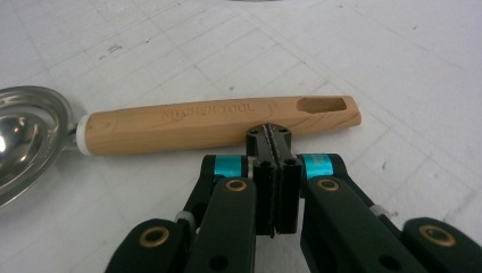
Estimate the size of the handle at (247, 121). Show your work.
Real size ≈ 12.7 cm
Edge pixels: (76, 135), (359, 112)
Size in the image = sqrt((359 - 76)^2 + (135 - 112)^2) = 284 px
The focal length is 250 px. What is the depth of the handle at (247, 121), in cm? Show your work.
Distance = focal length * real size / size in the image = 250 * 12.7 / 284 = 11.2 cm
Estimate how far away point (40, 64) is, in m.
0.152
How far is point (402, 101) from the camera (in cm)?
12.3
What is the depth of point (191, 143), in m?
0.111
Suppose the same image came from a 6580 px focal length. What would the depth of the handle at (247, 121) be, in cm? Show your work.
Distance = focal length * real size / size in the image = 6580 * 12.7 / 284 = 294.2 cm
